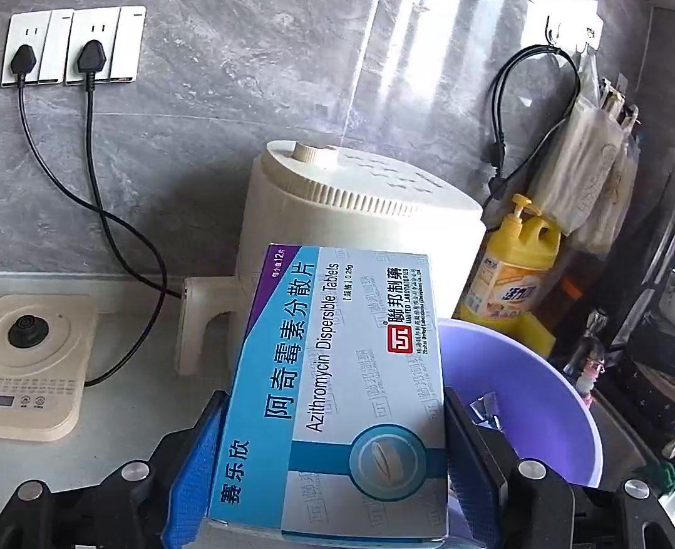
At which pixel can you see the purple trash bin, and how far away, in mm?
(550, 391), 278 mm

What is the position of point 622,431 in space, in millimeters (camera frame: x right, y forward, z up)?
(477, 473, -251)

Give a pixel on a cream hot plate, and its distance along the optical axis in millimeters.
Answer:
[18, 367], 296 millimeters

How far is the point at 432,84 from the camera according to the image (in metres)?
0.46

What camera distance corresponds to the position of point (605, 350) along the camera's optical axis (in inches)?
23.31

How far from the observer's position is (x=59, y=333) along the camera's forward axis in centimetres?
36.0

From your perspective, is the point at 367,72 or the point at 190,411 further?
the point at 367,72

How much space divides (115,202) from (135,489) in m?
0.43

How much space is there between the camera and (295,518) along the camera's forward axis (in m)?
0.08

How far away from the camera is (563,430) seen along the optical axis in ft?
0.83

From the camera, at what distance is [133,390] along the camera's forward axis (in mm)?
360

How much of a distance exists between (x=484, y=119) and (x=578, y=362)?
438mm

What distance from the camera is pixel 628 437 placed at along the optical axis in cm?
46.0

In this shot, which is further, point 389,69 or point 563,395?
point 389,69

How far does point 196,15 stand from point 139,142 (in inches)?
6.31

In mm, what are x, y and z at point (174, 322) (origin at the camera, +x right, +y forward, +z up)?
(-214, 473, -61)

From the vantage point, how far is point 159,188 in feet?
1.38

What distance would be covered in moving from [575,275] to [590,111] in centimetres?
32.2

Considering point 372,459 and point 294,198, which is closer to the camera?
point 372,459
